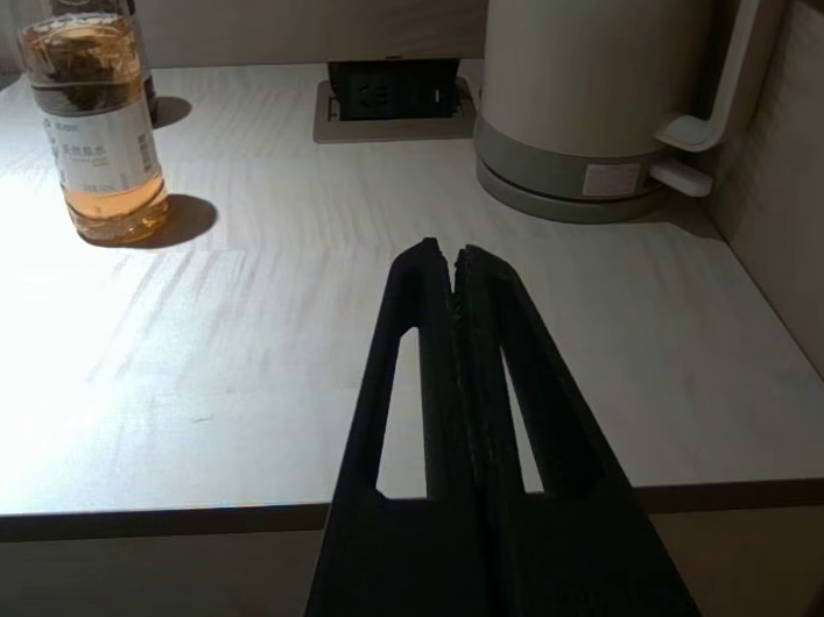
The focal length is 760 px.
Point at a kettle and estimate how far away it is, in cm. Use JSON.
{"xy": [599, 0], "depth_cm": 42.2}
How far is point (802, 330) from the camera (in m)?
0.402
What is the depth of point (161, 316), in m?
0.430
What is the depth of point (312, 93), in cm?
67.7
